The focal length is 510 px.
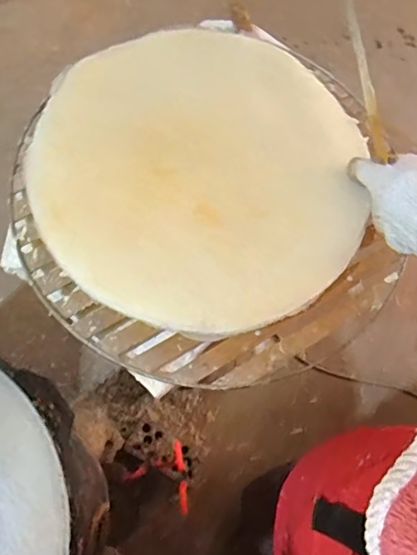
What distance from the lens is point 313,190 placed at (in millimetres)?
596

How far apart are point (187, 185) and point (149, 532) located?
103.0 centimetres

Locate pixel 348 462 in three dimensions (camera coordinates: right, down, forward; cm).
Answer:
(16.2, 21.4, 59.0)

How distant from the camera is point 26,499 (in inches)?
17.35

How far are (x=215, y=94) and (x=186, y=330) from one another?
0.936 feet

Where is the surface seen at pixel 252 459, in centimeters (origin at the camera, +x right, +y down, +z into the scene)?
(11.6, 48.1, 135.4)

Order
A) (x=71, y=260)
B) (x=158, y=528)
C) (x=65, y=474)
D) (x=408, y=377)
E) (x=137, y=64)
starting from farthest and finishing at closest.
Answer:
(x=408, y=377) → (x=158, y=528) → (x=137, y=64) → (x=71, y=260) → (x=65, y=474)

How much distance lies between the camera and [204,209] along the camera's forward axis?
565 millimetres

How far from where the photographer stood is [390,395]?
1.39 m

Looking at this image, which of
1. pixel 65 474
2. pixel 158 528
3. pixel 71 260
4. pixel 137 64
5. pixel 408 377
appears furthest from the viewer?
pixel 408 377

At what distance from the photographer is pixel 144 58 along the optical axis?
605mm

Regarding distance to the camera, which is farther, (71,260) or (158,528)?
(158,528)

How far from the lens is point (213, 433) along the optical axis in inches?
53.18

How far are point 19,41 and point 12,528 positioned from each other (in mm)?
1681

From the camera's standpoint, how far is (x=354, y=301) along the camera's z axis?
580mm

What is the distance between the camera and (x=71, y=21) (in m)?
1.69

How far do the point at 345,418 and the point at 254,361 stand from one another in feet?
3.02

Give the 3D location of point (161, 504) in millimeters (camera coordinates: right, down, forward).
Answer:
(-121, 582, 1318)

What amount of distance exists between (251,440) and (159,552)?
352mm

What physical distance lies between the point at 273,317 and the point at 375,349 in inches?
42.24

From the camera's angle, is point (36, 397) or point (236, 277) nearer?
point (36, 397)

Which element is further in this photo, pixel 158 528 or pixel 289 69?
pixel 158 528

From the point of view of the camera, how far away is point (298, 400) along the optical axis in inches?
53.80
